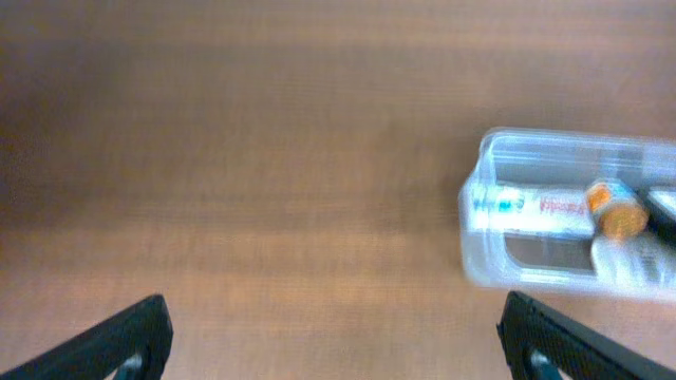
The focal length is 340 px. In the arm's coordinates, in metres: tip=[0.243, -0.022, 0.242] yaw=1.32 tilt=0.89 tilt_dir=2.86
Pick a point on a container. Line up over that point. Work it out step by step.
Container: pixel (531, 158)
Going straight down, the gripper lands at: (327, 339)
Offset right in the picture ≈ 0.197 m
Offset up in the picture ≈ 0.162 m
Picture right, in the arm's axes = (cos(yaw), sin(yaw)) = (cos(1.32), sin(1.32)) = (0.248, 0.969)
Picture up, in the arm's axes = (-sin(yaw), cos(yaw)) = (-0.969, 0.248)
Move = offset right * picture right + offset up * picture up = 0.197 * (0.248, 0.969) + 0.162 * (-0.969, 0.248) = (-0.108, 0.231) m
Goal = tip + move = (0.243, -0.022) + (-0.108, 0.231) = (0.135, 0.209) m
Distance to move = sqrt((-0.108)^2 + 0.231^2) = 0.255 m
Lined up before the move (within 0.02 m)? 0.255 >= 0.02, so no
